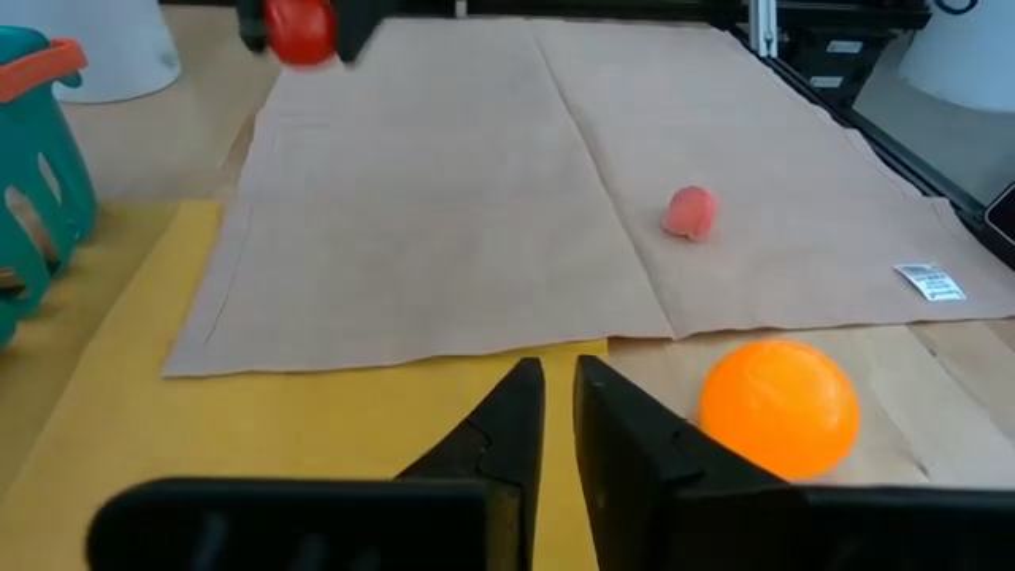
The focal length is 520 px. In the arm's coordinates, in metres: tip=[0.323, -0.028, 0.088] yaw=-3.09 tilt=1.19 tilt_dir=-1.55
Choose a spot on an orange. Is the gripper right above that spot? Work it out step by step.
Orange: at (779, 406)
Going straight down, the gripper lands at: (524, 555)
Error right in the picture: about 0.086 m
Error up in the picture: about 0.036 m
Picture right, in the arm's axes = (cos(yaw), sin(yaw)) = (cos(-3.09), sin(-3.09)) = (-0.999, -0.052)
Picture up, in the arm's axes = (-sin(yaw), cos(yaw)) = (0.052, -0.999)
Move = error right * picture right + error up * picture up = 0.086 * (-0.999, -0.052) + 0.036 * (0.052, -0.999) = (-0.084, -0.040) m
New position = tip + move = (0.323, -0.028) + (-0.084, -0.040) = (0.239, -0.068) m
Distance to move = sqrt((-0.084)^2 + (-0.040)^2) = 0.093 m
Lined up (within 0.02 m)? 0.093 >= 0.02, so no
